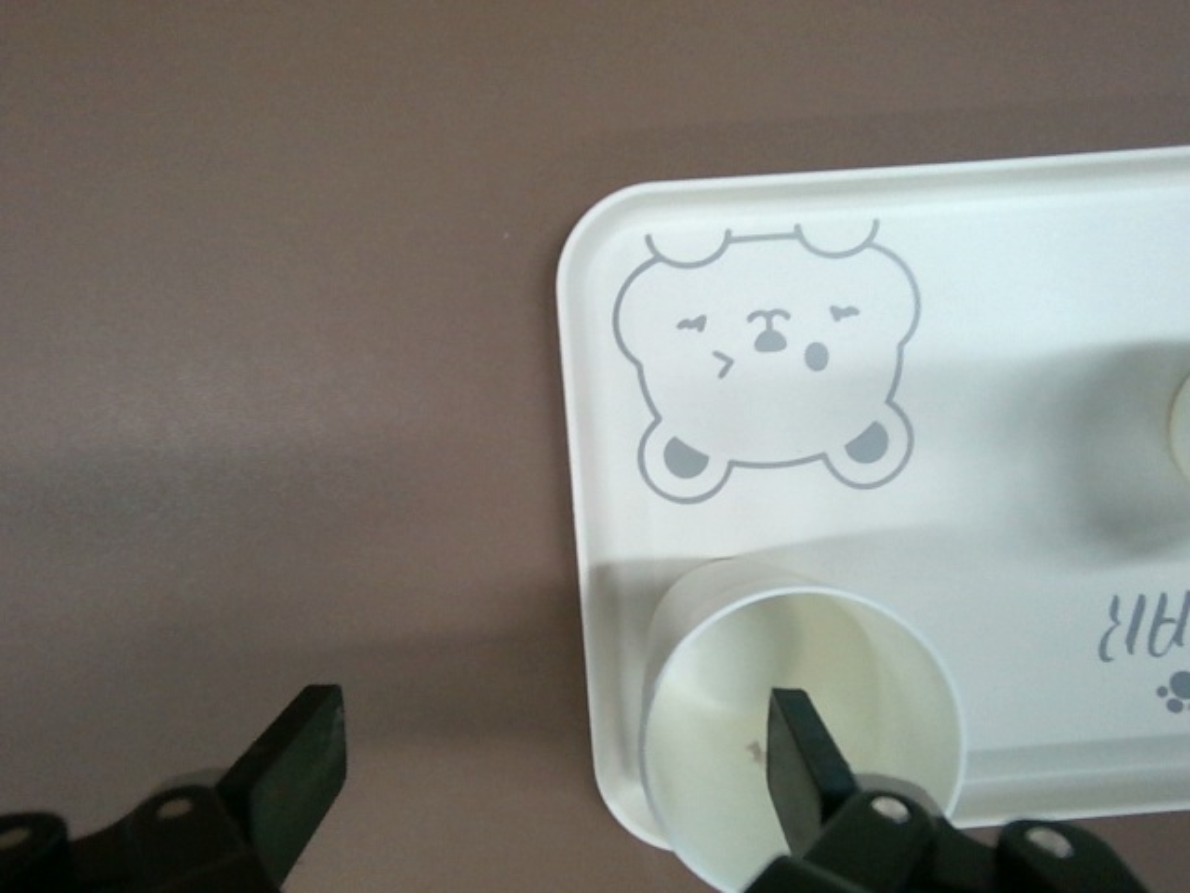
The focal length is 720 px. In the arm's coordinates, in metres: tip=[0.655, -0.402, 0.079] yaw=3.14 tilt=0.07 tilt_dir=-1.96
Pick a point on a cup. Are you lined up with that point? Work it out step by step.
Cup: pixel (740, 627)
Going straight down, the gripper lands at: (565, 629)
Gap right in the image ≈ 0.060 m
Gap up in the image ≈ 0.000 m
Image right, in the arm's axes = (cos(yaw), sin(yaw)) = (cos(3.14), sin(3.14)) = (-1.000, 0.002)
Image up, in the arm's axes = (-sin(yaw), cos(yaw)) = (-0.002, -1.000)
Move = gap right · image right + gap up · image up = 0.060 · (-1.000, 0.002) + 0.000 · (-0.002, -1.000) = (-0.060, 0.000) m
Goal = tip + move = (0.655, -0.402) + (-0.060, 0.000) = (0.595, -0.402) m
Length of the move = √((-0.060)² + 0.000²) = 0.060 m
Lined up (within 0.02 m)? 0.060 ≥ 0.02, so no
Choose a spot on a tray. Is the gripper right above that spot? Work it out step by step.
Tray: pixel (952, 456)
Going straight down, the gripper lands at: (565, 629)
Gap right in the image ≈ 0.134 m
Gap up in the image ≈ 0.056 m
Image right, in the arm's axes = (cos(yaw), sin(yaw)) = (cos(3.14), sin(3.14)) = (-1.000, 0.002)
Image up, in the arm's axes = (-sin(yaw), cos(yaw)) = (-0.002, -1.000)
Move = gap right · image right + gap up · image up = 0.134 · (-1.000, 0.002) + 0.056 · (-0.002, -1.000) = (-0.134, -0.056) m
Goal = tip + move = (0.655, -0.402) + (-0.134, -0.056) = (0.521, -0.458) m
Length of the move = √((-0.134)² + (-0.056)²) = 0.145 m
Lined up (within 0.02 m)? 0.145 ≥ 0.02, so no
